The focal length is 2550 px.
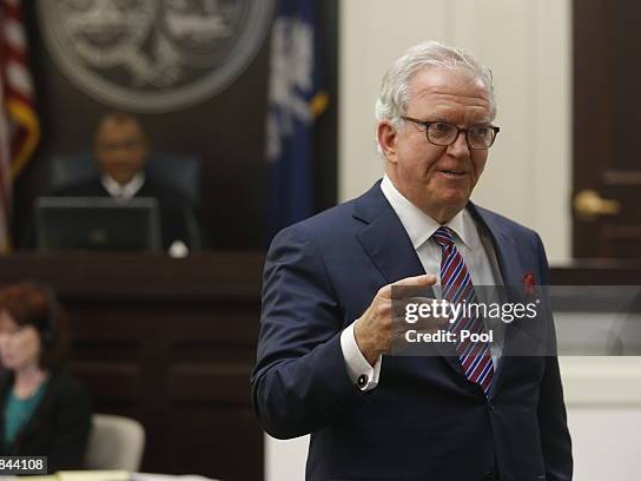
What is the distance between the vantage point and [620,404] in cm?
414

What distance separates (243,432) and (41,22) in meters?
6.00

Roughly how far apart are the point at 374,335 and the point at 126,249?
745 centimetres

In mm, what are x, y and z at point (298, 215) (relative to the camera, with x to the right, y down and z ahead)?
(-122, -142, 14274)

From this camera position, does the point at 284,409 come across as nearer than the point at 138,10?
Yes

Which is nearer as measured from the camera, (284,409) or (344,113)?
(284,409)

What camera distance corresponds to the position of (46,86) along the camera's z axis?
1516 centimetres

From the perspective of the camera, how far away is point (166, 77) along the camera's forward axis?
49.4 feet

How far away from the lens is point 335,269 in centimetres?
311

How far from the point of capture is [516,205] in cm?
1344

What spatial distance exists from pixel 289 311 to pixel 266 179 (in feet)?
38.6

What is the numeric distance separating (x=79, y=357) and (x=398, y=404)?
6962 millimetres

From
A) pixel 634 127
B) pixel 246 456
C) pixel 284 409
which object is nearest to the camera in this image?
pixel 284 409

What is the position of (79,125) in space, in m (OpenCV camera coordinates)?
(-1.43, -0.68, 15.14)

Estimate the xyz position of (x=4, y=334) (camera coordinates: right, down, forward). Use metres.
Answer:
(-1.00, 0.30, 8.03)

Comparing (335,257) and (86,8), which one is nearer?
(335,257)

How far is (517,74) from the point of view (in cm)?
1358

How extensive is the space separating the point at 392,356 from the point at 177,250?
24.5 ft

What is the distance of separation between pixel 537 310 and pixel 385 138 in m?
0.65

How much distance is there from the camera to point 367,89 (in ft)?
46.2

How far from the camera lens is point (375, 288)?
307cm

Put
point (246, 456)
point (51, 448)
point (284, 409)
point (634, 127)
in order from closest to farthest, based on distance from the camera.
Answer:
point (284, 409) → point (51, 448) → point (246, 456) → point (634, 127)

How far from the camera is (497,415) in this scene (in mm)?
3064
